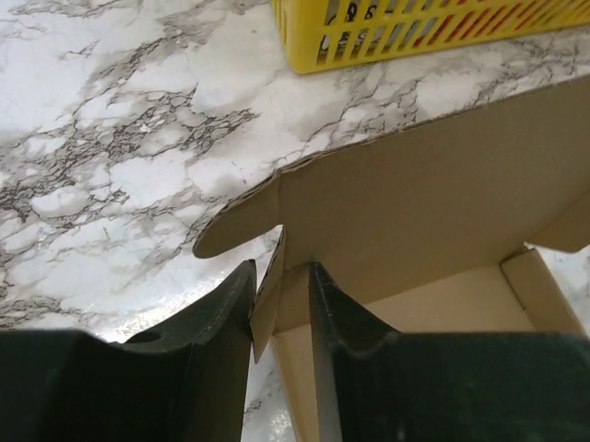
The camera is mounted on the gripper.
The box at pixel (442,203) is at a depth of 16.1 centimeters.
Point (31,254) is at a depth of 25.7 centimeters.
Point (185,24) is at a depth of 31.2 centimeters.
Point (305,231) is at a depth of 14.2 centimeters.
